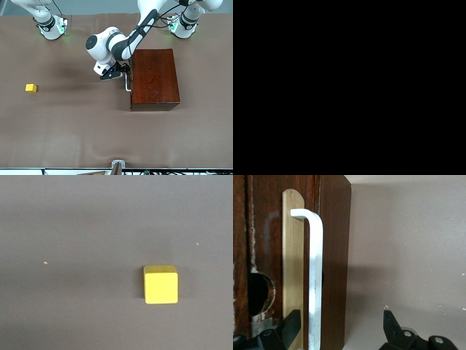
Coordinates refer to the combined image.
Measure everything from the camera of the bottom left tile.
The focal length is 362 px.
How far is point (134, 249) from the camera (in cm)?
58.4
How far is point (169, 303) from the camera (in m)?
0.606
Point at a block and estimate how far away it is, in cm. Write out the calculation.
Position in the image: (159, 285)
Opposite edges: (160, 265), (160, 303)
Apparent size = 303 − 265 = 38 px
Physical size ≈ 6.0 cm
Depth = focal length × physical size / apparent size = 362 × 6.0 / 38 = 57.2 cm
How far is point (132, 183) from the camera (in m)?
0.558
